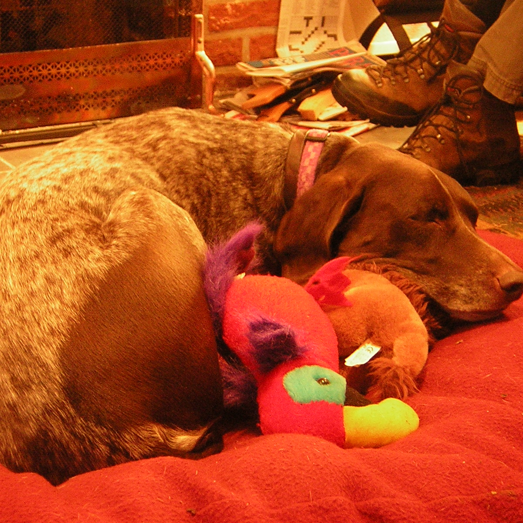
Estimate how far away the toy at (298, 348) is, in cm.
109.0
